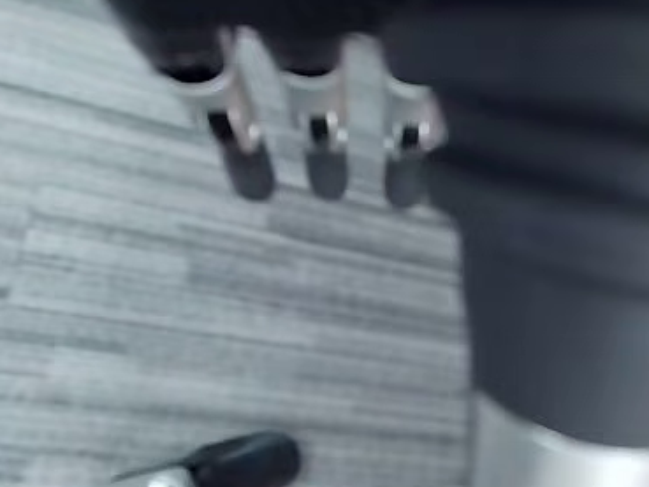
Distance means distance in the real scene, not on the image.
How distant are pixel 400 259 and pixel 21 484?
1.454 feet

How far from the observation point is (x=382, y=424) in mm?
590

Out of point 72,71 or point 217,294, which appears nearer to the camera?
point 217,294

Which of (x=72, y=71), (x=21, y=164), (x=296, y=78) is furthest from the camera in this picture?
(x=72, y=71)

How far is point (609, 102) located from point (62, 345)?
1.962ft

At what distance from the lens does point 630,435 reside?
0.05m

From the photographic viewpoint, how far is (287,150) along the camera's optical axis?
668 millimetres

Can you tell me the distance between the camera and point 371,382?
1.975 ft

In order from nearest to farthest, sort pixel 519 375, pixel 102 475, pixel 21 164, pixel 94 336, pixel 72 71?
pixel 519 375 → pixel 102 475 → pixel 94 336 → pixel 21 164 → pixel 72 71

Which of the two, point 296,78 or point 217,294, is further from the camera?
point 217,294

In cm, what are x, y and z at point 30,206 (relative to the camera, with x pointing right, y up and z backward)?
(-29.2, 3.4, -59.8)

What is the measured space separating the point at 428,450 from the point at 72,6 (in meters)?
0.64

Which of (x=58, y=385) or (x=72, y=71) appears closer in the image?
(x=58, y=385)

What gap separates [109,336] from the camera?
1.871 ft

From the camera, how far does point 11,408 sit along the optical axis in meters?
0.54

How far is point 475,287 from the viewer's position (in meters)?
0.06

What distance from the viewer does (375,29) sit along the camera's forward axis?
7.0 centimetres

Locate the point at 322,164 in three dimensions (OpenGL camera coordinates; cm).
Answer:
(0.0, 2.6, -18.5)

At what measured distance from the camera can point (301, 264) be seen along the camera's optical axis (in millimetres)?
630

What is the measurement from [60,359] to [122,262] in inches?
4.38

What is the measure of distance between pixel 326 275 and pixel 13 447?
343mm

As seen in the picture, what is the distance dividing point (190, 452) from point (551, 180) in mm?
568

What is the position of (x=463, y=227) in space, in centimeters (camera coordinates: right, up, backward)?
(1.6, 0.2, -5.9)
